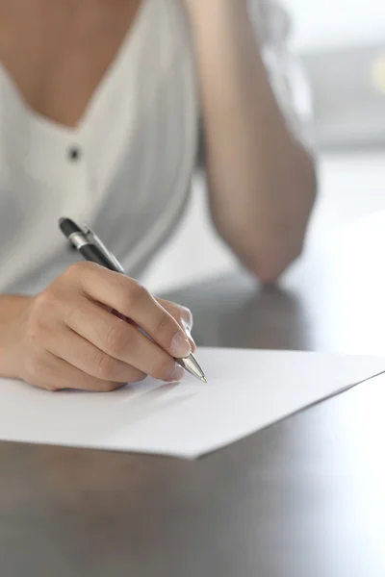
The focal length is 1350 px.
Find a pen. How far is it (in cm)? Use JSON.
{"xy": [111, 263], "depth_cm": 79.6}
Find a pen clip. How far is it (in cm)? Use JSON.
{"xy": [102, 247], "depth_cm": 80.1}
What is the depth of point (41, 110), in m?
1.16
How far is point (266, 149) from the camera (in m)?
1.19
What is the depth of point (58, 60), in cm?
118.3
